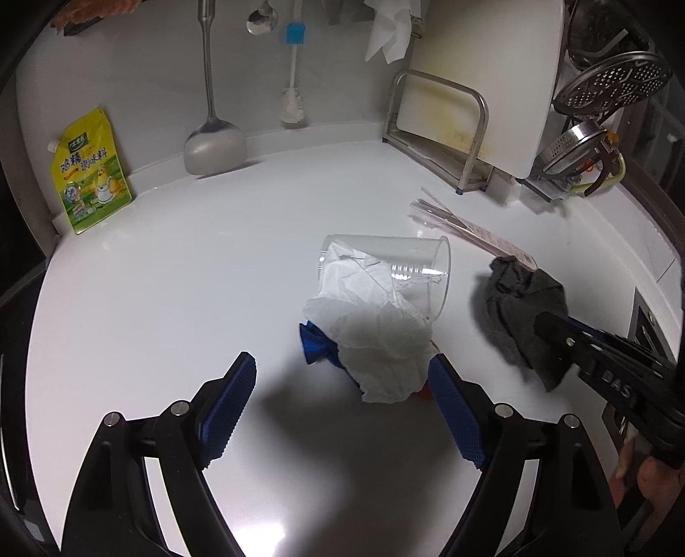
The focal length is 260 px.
Camera-to-spot at [345, 289] range?
17.6 centimeters

Estimate how far from the lens the white counter at pixel [150, 300] is.
20.2 centimeters

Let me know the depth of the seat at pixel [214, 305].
I don't see the seat anywhere in the frame.

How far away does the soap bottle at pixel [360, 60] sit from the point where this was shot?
This image doesn't seem to have a soap bottle in it.

